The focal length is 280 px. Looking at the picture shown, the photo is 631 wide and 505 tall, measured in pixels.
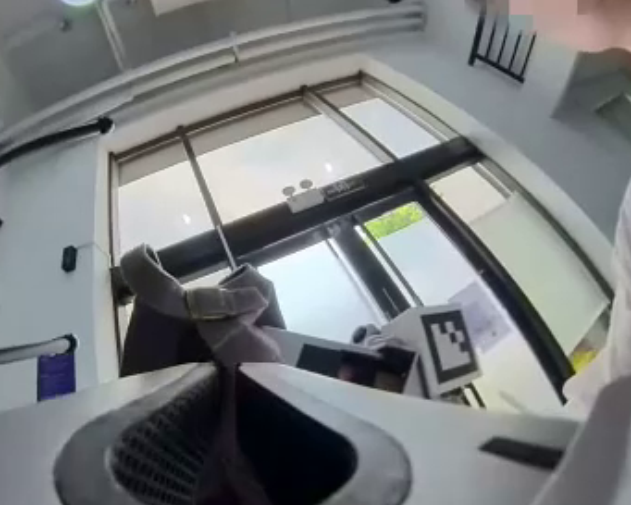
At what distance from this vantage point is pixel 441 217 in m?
2.21

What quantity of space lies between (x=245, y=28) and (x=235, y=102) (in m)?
1.35

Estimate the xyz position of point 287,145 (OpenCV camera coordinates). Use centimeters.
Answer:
(-24.9, -110.5, 277.0)

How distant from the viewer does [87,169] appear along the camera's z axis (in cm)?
197.6

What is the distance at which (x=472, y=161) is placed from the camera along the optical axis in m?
2.69

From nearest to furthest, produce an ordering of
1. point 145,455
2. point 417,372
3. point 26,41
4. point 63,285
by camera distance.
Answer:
point 145,455 → point 417,372 → point 63,285 → point 26,41

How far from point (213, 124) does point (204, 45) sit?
0.93 m

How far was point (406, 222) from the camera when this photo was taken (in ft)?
7.23

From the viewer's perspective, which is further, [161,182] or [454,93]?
[454,93]

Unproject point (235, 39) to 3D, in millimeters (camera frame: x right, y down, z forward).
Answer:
(-729, -2339, 2475)

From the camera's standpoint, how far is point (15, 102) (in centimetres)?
190.1

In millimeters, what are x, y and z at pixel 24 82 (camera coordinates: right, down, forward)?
(-3647, -2265, 1933)

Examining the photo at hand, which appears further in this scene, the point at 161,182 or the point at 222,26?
the point at 222,26

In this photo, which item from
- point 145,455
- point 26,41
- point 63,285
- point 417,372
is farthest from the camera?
point 26,41

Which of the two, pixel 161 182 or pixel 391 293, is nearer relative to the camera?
pixel 391 293

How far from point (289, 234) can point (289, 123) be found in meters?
1.64

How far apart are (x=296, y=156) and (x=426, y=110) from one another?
5.219 ft

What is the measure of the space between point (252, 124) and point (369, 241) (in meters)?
1.96

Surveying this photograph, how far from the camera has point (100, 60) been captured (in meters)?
2.37

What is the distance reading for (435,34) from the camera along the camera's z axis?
11.646ft

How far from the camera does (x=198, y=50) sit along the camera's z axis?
2366 mm

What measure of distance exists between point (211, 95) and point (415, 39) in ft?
10.41

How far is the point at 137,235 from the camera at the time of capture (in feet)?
6.71
